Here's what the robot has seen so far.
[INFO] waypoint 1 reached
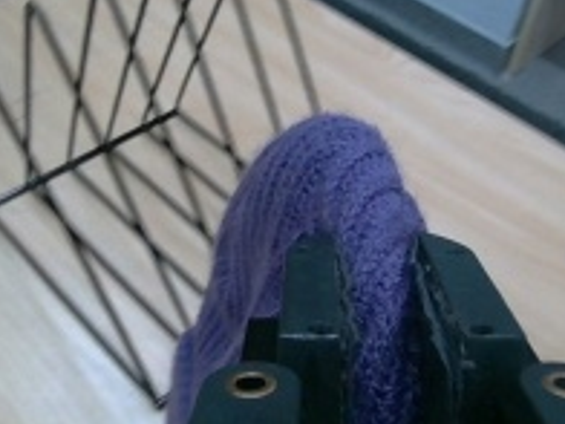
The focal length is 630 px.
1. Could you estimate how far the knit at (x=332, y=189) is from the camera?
roughly 12 centimeters
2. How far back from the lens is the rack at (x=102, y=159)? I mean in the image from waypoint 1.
roughly 46 centimeters
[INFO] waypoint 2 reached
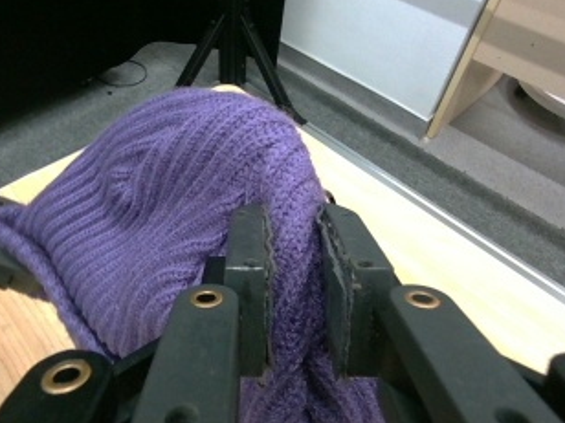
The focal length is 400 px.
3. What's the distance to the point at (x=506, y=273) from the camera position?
roughly 42 centimeters
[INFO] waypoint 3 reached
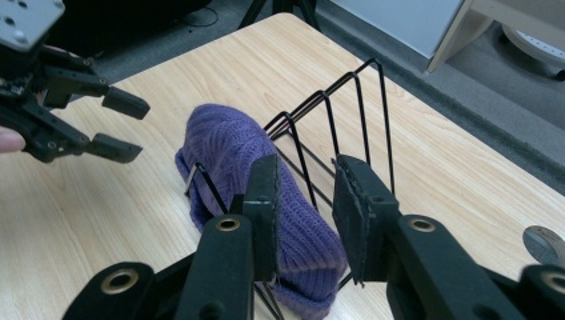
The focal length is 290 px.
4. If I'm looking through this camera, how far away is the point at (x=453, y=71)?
roughly 140 centimeters
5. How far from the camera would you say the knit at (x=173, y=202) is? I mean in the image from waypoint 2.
roughly 14 centimeters
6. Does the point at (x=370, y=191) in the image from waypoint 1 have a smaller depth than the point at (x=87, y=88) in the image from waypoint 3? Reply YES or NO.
YES
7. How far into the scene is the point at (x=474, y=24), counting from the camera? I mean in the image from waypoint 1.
roughly 156 centimeters
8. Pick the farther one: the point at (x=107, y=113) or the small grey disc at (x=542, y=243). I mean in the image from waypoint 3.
the point at (x=107, y=113)
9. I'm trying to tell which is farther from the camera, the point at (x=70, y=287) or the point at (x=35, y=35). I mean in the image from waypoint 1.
the point at (x=35, y=35)
